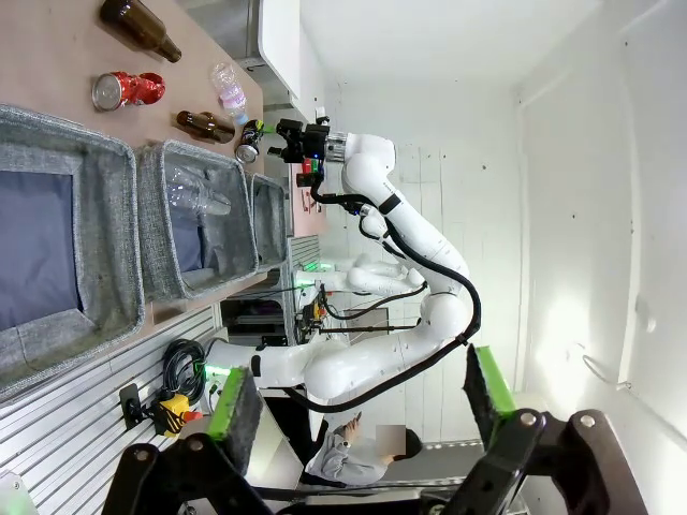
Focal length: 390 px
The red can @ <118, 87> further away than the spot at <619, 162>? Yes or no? No.
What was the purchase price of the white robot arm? The price of the robot arm cannot be determined from the photograph.
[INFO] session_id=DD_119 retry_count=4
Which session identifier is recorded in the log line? DD_119
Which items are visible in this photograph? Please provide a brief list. Robot arms, fabric bins, bottles, cans, cables, a person
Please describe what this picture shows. The picture, which appears rotated sideways, shows a white robot arm at a workstation with grey fabric bins, bottles and cans, while a person is visible in the background.
